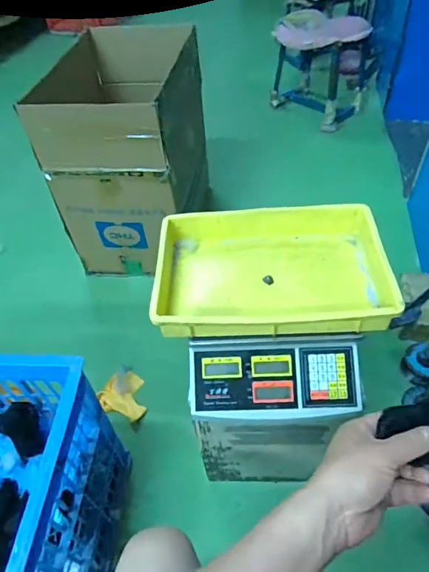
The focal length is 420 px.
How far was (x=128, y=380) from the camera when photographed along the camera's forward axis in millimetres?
1166

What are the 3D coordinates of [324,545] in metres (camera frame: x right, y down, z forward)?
(0.088, 0.207, 0.337)

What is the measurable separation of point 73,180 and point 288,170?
1251mm

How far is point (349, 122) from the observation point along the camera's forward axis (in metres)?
1.980

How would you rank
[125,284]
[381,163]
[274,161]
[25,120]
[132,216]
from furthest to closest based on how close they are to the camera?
[274,161] → [381,163] → [125,284] → [132,216] → [25,120]

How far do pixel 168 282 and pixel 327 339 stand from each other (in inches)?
10.77

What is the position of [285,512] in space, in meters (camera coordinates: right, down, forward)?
(0.058, 0.183, 0.341)

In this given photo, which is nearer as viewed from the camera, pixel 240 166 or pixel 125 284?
pixel 125 284

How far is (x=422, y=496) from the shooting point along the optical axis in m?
0.379

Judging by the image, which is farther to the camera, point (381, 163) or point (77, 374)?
point (381, 163)

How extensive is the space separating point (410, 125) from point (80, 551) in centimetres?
203.5

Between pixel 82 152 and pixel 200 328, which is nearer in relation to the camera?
pixel 200 328

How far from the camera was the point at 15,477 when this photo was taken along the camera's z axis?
76.9 centimetres

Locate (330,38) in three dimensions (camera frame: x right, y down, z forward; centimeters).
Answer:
(47.8, -101.4, 173.0)

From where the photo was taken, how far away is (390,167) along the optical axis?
6.095 feet

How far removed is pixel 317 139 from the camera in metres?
2.054

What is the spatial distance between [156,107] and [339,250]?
0.559 m

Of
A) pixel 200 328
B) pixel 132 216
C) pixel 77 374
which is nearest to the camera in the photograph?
pixel 200 328

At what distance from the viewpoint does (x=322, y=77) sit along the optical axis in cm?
218.3

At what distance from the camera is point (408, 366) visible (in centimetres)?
110.4

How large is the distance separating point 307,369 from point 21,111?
2.974 feet

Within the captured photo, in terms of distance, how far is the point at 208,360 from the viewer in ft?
2.174

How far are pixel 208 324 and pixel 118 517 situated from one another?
0.586 m
